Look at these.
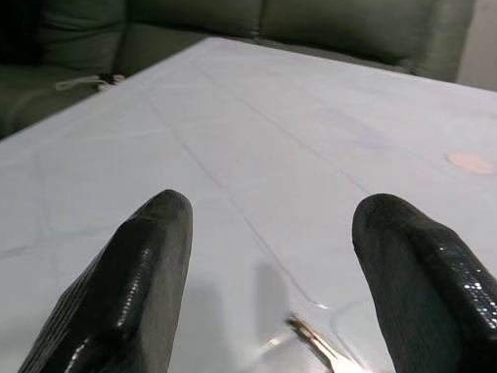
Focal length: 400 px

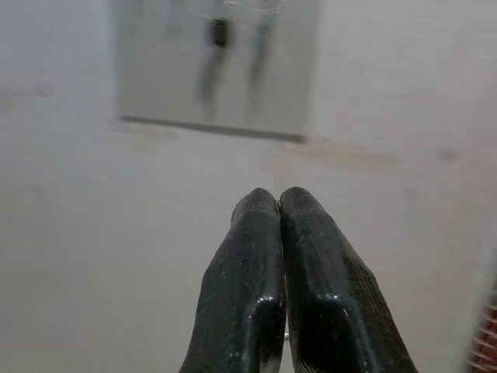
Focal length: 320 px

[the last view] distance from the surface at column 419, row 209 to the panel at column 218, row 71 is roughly thirty-three centimetres
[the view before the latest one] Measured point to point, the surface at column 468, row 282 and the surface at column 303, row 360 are eleven centimetres apart.
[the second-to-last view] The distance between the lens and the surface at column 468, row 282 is six centimetres.
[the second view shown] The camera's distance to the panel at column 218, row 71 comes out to forty-four centimetres.
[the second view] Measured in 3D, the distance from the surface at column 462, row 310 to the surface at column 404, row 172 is twenty-two centimetres.
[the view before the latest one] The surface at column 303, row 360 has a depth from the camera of sixteen centimetres.
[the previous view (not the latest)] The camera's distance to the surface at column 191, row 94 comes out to forty-three centimetres.
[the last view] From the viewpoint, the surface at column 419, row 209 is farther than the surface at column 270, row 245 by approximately thirty-six centimetres.
